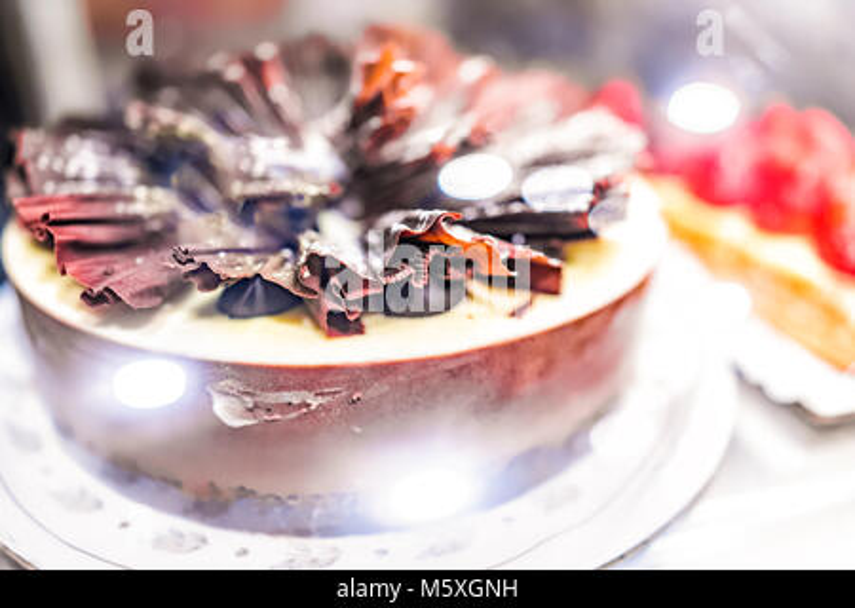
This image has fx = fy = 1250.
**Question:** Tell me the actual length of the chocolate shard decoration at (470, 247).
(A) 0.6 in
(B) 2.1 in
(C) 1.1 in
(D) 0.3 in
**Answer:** (B) 2.1 in

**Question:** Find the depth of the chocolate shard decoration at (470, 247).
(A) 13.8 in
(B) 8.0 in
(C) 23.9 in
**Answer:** (A) 13.8 in

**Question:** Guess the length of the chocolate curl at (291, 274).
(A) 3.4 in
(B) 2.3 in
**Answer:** (B) 2.3 in

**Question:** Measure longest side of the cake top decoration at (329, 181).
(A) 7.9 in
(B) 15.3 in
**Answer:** (A) 7.9 in

